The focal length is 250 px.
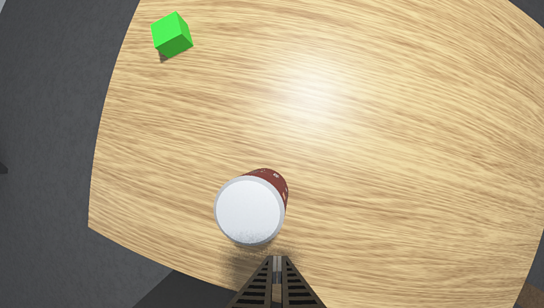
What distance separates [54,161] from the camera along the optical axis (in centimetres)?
128.8

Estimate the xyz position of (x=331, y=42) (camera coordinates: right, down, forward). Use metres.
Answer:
(0.087, -0.161, 0.324)

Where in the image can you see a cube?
(171, 34)

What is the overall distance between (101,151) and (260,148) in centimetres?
28.8

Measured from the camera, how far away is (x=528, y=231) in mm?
283

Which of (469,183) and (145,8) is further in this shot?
(145,8)

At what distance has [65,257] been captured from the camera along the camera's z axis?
1.290m

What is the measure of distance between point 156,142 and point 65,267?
76.88 inches

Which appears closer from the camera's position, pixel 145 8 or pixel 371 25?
pixel 371 25

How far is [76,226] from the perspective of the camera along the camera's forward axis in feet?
4.157

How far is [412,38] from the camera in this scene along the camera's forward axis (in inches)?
12.25

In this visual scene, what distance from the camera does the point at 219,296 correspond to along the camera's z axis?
30.81 inches

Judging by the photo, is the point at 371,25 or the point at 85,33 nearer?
the point at 371,25

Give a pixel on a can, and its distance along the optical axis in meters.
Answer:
(252, 206), 0.211 meters

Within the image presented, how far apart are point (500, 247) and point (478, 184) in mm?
152

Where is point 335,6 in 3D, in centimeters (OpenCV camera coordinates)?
(9.8, -22.7, 32.3)

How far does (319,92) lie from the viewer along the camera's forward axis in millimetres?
326

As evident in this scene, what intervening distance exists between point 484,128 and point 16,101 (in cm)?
299.5

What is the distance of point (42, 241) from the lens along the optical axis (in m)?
1.322
